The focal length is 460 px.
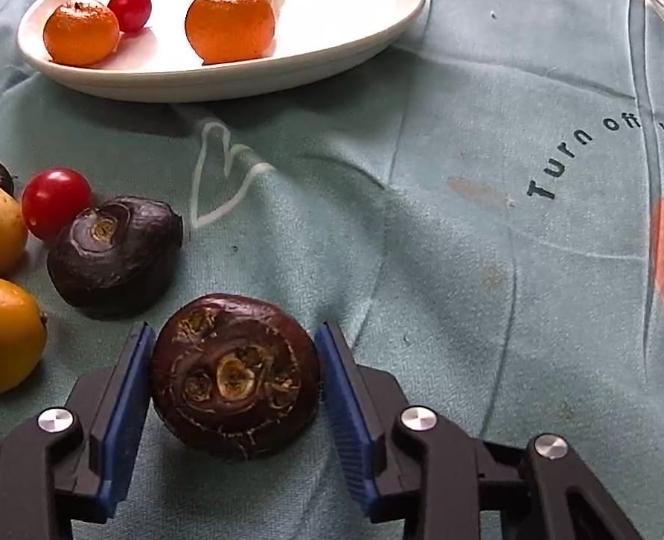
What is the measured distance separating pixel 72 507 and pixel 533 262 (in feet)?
0.50

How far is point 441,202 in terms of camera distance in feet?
0.54

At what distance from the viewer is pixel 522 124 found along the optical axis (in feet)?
0.65

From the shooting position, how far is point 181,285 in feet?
0.49

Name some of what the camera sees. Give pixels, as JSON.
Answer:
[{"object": "dark brown water chestnut", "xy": [235, 383]}]

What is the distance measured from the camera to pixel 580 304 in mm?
142

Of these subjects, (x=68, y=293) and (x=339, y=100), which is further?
(x=339, y=100)

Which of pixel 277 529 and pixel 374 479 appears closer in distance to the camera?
pixel 374 479

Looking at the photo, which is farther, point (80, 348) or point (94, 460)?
point (80, 348)

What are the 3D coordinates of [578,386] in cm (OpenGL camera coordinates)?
(7.8, -3.7, -12.6)

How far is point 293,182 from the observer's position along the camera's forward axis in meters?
0.17

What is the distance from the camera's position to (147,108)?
0.664 feet

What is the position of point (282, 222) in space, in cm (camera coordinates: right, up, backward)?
(-1.7, 1.7, -16.0)

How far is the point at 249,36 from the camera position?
19.8cm

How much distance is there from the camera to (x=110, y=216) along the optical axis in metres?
0.14

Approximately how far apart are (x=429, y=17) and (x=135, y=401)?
10.60 inches

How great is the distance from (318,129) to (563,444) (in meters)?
0.15

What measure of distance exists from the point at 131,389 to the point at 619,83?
0.927 ft
